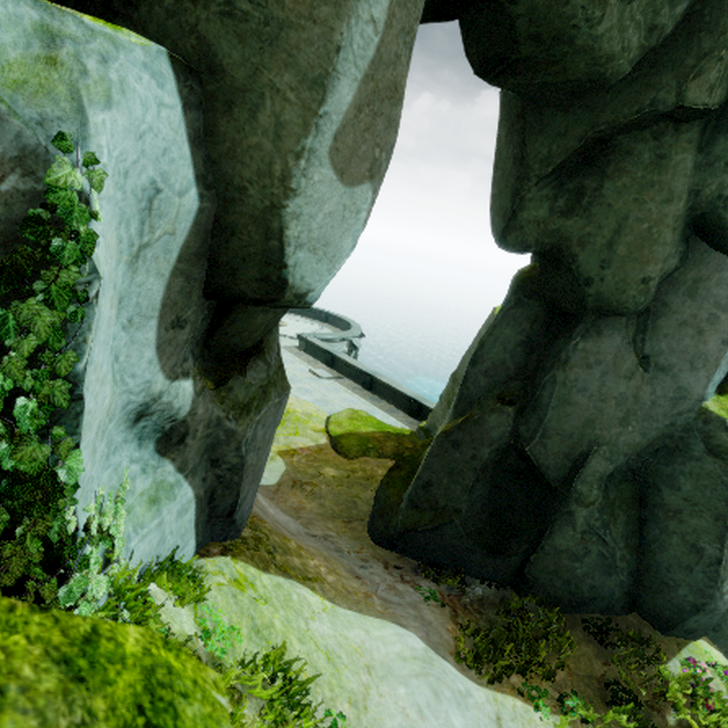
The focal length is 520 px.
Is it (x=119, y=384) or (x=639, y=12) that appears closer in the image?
(x=119, y=384)

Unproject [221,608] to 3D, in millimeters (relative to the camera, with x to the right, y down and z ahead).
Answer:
(-1581, 2734, 5713)

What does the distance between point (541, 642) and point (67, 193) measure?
411 inches

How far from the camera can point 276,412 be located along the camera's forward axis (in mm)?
7128

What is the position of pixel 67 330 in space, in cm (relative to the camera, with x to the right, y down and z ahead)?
(-176, -19, 322)

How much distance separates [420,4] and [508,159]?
16.1 ft

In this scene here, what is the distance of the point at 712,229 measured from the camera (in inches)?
326

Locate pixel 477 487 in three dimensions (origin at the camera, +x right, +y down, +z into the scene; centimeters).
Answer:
(235, 256, 1047)

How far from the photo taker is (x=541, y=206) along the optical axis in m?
8.74

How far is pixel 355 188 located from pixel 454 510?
7.52m

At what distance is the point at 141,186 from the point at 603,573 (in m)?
10.4

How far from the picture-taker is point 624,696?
28.9ft

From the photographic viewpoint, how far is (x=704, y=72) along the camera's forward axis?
24.0 feet

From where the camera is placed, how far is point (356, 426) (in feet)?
61.2

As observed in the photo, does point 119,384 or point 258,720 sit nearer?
point 119,384

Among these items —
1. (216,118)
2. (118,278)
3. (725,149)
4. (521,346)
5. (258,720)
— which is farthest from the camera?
(521,346)

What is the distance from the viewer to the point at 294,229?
4558 mm

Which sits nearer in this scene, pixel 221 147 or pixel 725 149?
pixel 221 147

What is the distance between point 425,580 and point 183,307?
8.21 m

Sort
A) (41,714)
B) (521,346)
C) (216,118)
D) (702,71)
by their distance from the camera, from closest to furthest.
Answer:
(41,714)
(216,118)
(702,71)
(521,346)

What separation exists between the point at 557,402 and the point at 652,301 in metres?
2.38

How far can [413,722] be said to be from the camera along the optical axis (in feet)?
21.4

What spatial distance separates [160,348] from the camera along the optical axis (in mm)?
4605
